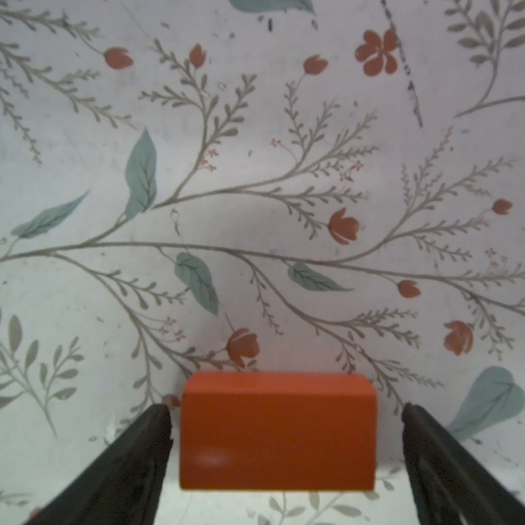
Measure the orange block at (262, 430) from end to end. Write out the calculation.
Real size ≈ 5.9 cm
Opposite edges: (181, 429), (375, 433)
Apparent size = √((375 - 181)² + (433 - 429)²) = 194 px
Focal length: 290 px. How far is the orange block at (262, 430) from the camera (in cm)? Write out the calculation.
Depth = focal length × real size / apparent size = 290 × 5.9 / 194 = 8.8 cm
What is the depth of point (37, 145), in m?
0.102
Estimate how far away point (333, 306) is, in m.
0.105
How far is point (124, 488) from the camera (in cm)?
7.1
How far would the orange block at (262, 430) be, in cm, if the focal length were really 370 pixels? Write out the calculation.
Depth = focal length × real size / apparent size = 370 × 5.9 / 194 = 11.3 cm
